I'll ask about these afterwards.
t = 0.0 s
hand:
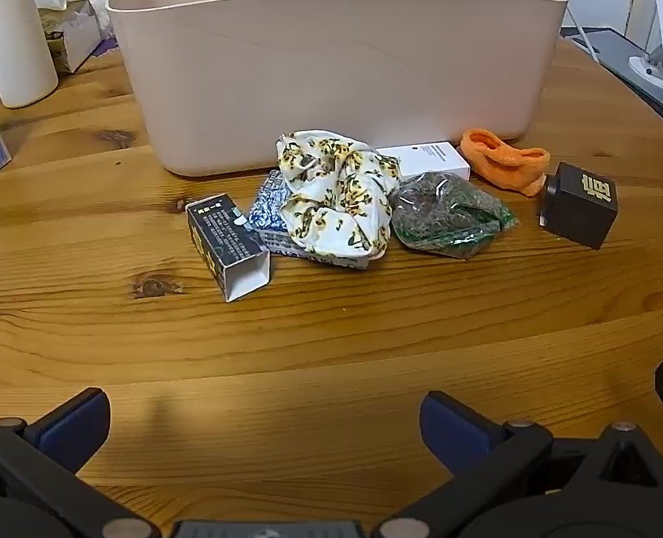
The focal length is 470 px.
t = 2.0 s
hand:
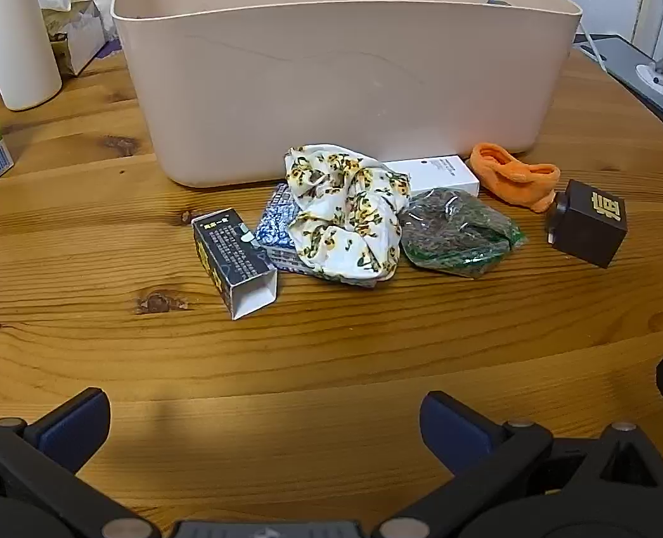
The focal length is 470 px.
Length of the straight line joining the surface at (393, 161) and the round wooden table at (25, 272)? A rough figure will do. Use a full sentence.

distance from the surface at (393, 161) to the round wooden table at (25, 272) is roughly 23cm

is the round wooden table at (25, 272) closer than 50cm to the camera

Yes.

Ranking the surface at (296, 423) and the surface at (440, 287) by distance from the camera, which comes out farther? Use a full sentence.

Of the surface at (296, 423) and the surface at (440, 287), the one with the larger depth is the surface at (440, 287).

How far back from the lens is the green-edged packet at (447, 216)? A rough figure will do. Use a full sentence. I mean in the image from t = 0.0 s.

The green-edged packet at (447, 216) has a depth from the camera of 23cm.

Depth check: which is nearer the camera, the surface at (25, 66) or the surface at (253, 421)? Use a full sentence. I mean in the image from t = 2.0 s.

Of the surface at (25, 66) and the surface at (253, 421), the camera is closer to the surface at (253, 421).

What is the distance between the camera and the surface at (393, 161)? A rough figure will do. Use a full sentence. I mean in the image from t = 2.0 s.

The distance from the camera to the surface at (393, 161) is 29cm.

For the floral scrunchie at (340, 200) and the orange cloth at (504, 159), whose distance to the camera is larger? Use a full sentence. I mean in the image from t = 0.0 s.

Seen from the camera, of the floral scrunchie at (340, 200) and the orange cloth at (504, 159) the further one is the orange cloth.

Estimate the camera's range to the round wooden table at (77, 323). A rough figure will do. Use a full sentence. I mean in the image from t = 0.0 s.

From where the picture was taken, the round wooden table at (77, 323) is about 21cm away.

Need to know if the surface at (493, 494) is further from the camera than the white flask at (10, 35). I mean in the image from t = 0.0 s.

No.

